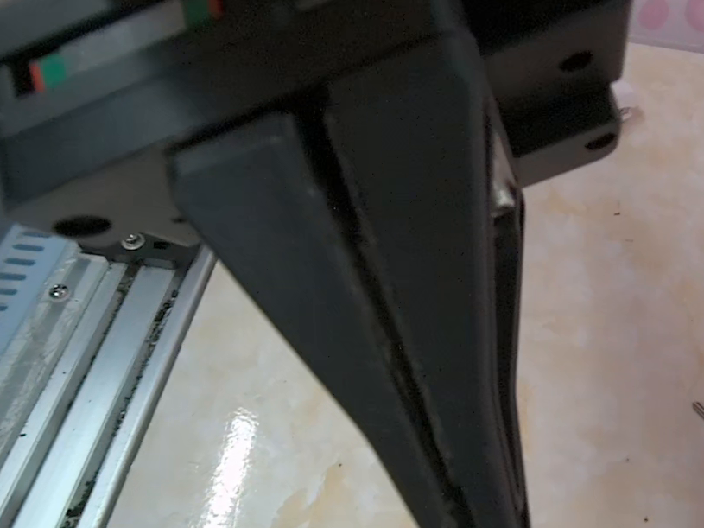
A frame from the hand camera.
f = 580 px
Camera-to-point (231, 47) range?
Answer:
0.090 metres or so.
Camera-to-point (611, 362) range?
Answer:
0.353 metres or so.
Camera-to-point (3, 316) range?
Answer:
0.421 metres or so.
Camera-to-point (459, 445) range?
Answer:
0.085 metres or so.
